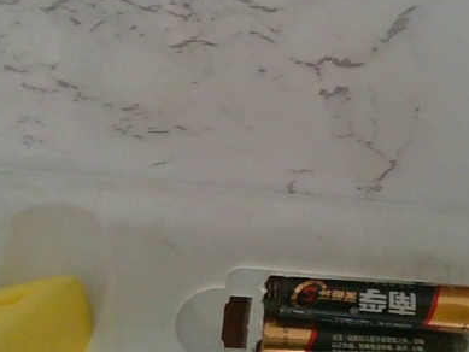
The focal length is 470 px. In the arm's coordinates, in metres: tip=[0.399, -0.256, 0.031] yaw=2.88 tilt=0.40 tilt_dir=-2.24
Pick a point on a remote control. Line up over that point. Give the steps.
Remote control: at (139, 267)
Going straight down, the gripper lands at: (285, 301)
Error right in the picture ~ -0.028 m
Error up in the picture ~ 0.009 m
Picture right, in the arm's axes = (cos(yaw), sin(yaw)) = (cos(2.88), sin(2.88)) = (-0.966, 0.259)
Picture up, in the arm's axes = (-sin(yaw), cos(yaw)) = (-0.259, -0.966)
Move = error right * picture right + error up * picture up = -0.028 * (-0.966, 0.259) + 0.009 * (-0.259, -0.966) = (0.025, -0.016) m
New position = tip + move = (0.399, -0.256) + (0.025, -0.016) = (0.424, -0.272) m
Length of the move = sqrt(0.025**2 + (-0.016)**2) = 0.030 m
Lined up before the move (within 0.02 m)? 0.030 >= 0.02, so no
